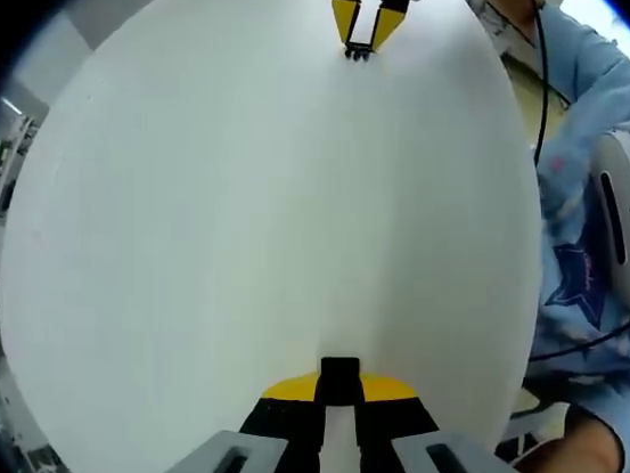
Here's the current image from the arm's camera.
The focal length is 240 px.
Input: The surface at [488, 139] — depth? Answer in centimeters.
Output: 14.5 cm
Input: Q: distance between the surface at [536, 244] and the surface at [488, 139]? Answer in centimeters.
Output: 9.0 cm
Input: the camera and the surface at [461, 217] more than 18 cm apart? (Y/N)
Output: N
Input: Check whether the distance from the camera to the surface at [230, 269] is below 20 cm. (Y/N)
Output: Y
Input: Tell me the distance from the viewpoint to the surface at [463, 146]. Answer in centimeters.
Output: 14.4 cm
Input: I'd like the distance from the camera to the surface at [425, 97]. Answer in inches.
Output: 6.1 in
